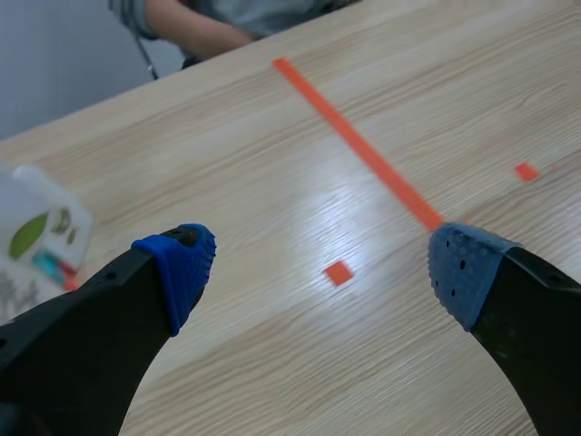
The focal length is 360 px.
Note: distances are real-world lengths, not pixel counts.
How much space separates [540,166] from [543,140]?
0.038m

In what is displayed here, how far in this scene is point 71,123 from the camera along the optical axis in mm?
476

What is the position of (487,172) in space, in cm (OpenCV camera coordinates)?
(19.5, -5.3, 35.6)

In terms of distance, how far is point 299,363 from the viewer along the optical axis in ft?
0.911

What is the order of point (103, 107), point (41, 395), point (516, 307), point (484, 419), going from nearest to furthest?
point (41, 395) < point (516, 307) < point (484, 419) < point (103, 107)

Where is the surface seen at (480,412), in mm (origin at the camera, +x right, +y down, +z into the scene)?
(130, 130, 245)

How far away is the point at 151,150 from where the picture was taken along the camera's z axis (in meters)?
0.429

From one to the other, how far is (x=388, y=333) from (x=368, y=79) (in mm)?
323

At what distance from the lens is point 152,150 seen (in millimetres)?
428

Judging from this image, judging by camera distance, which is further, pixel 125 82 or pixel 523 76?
pixel 125 82

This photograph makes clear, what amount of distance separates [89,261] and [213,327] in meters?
0.154

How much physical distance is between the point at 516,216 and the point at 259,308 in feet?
0.811

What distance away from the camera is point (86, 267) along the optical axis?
34.9cm

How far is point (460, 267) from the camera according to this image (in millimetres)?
106

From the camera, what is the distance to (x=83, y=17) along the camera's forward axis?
2.678 feet

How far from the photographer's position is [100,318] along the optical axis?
7.6 cm

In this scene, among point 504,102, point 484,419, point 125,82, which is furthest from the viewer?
point 125,82

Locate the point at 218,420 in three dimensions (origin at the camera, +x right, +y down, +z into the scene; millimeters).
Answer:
(-56, 145, 263)

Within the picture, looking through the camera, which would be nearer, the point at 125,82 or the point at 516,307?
the point at 516,307

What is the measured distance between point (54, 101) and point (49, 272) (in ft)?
2.639

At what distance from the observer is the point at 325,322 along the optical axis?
293mm

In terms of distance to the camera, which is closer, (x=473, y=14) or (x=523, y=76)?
(x=523, y=76)

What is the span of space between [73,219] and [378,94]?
36.4cm
